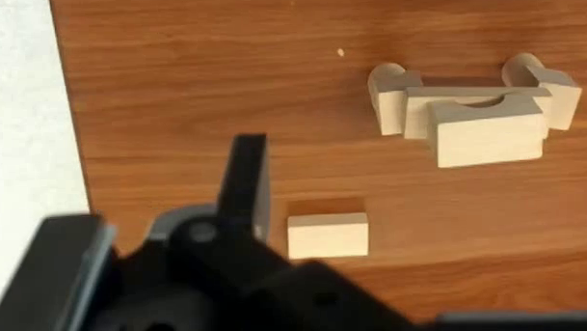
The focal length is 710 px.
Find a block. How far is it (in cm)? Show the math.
Position in the image: (328, 235)
Opposite edges: (287, 237), (367, 234)
Size in the image = √((367 − 287)² + (237 − 234)²) = 80 px
True size ≈ 6.3 cm
Distance from the camera = focal length × true size / size in the image = 710 × 6.3 / 80 = 55.9 cm
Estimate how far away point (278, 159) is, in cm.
54.9
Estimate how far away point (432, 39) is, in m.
0.511
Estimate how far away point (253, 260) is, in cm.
10.5
